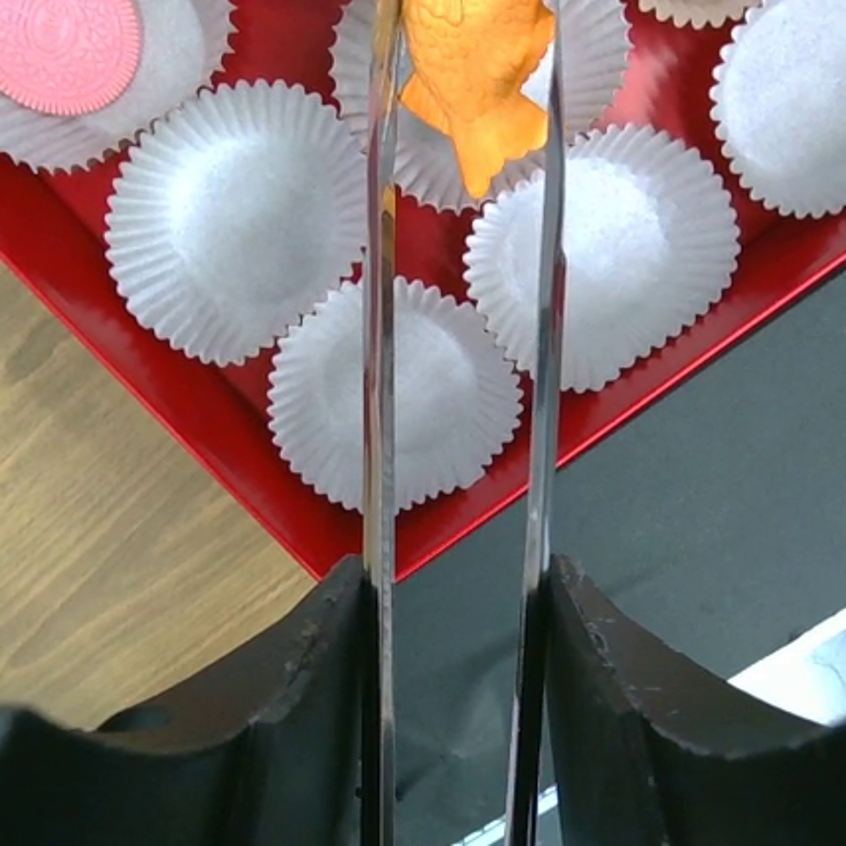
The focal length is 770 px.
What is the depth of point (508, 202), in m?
0.225
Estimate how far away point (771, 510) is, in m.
0.289
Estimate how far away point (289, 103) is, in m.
0.213
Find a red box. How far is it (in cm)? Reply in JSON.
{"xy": [38, 222], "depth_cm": 21.3}
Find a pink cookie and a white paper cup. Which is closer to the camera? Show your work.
Pink cookie: at (60, 58), depth: about 21.0 cm
White paper cup: at (236, 222), depth: about 23.2 cm
Comparison: 21.0 < 23.2
Closer: pink cookie
